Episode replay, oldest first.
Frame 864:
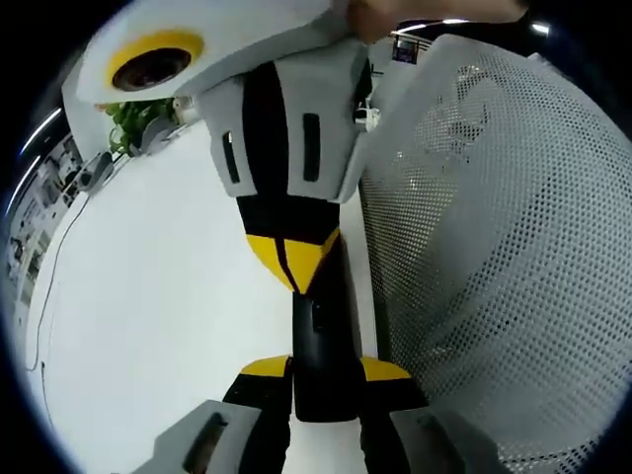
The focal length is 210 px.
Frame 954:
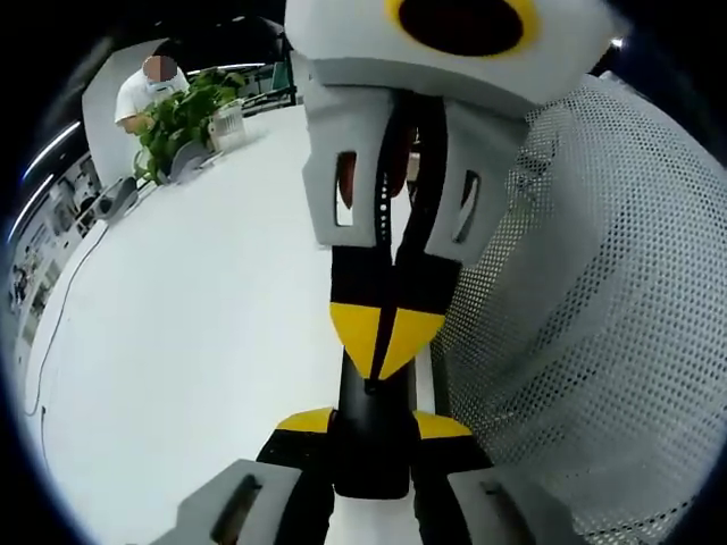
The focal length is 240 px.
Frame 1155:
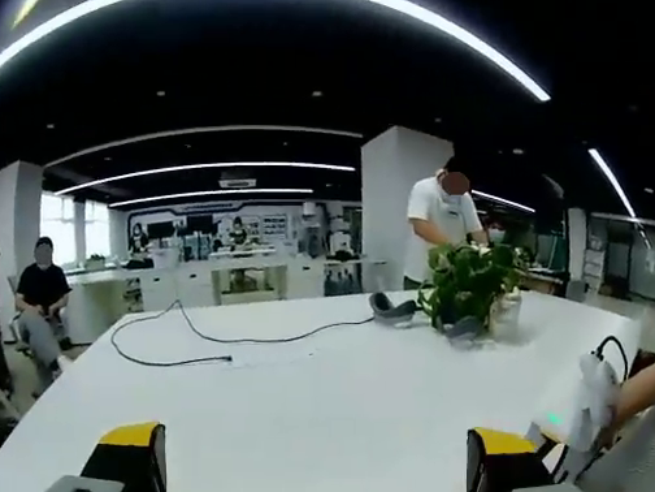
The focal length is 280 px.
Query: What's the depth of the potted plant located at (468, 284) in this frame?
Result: 749mm.
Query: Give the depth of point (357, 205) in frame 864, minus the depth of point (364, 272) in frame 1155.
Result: -3415mm.
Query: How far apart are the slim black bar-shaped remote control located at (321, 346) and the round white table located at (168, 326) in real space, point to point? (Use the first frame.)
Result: 133mm.
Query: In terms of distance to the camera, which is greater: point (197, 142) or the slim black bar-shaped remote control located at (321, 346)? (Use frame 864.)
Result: Point (197, 142).
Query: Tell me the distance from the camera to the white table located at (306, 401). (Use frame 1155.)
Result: 433mm.
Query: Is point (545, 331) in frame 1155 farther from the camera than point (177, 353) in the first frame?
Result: Yes.
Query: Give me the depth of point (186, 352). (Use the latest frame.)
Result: 621mm.
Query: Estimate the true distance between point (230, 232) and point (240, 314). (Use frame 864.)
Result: 86mm.
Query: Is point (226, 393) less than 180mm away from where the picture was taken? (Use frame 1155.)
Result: No.
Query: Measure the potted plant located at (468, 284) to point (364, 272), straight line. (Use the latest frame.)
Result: 2883mm.
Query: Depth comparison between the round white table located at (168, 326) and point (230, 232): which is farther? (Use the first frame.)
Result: Point (230, 232).
